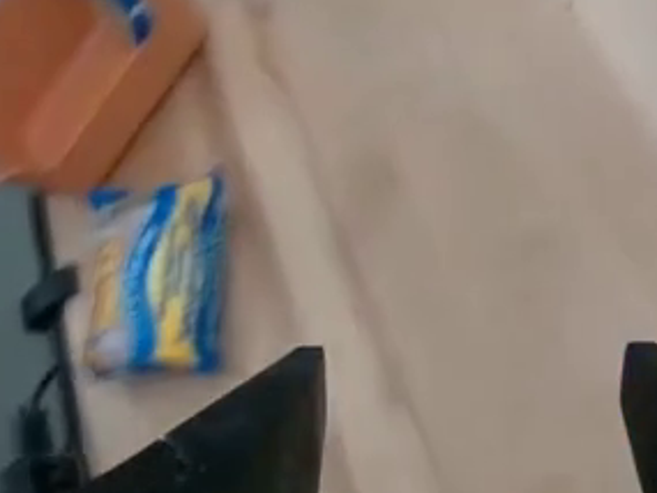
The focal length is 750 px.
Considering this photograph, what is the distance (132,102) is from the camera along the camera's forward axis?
1.849 ft

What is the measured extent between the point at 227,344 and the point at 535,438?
8.30 inches

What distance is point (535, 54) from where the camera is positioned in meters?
0.431

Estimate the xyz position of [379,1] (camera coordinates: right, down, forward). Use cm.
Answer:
(3.5, -16.7, 50.5)

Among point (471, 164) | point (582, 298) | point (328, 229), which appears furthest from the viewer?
point (328, 229)

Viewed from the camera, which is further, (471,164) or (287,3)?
(287,3)

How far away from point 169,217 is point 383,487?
22.8 centimetres

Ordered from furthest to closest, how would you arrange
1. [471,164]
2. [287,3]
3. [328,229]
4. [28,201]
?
[28,201] → [287,3] → [328,229] → [471,164]

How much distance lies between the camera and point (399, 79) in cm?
47.8

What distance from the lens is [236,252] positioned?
1.664 feet

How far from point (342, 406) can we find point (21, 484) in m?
0.209

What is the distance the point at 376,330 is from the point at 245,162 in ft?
0.543

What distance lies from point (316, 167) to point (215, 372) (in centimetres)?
14.7

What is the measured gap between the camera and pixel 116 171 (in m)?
0.593

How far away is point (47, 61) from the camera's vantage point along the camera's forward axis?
63.5cm

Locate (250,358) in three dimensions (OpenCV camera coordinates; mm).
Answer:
(-48, 71, 477)

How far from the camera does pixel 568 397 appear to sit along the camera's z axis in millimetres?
367

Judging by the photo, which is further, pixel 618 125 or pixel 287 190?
pixel 287 190

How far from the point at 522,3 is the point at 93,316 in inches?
13.56

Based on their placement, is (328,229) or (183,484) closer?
(183,484)

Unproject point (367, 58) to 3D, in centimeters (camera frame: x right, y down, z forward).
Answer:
(2.7, -12.5, 49.6)

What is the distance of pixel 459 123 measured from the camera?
17.53 inches

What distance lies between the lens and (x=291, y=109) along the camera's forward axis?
1.699 feet
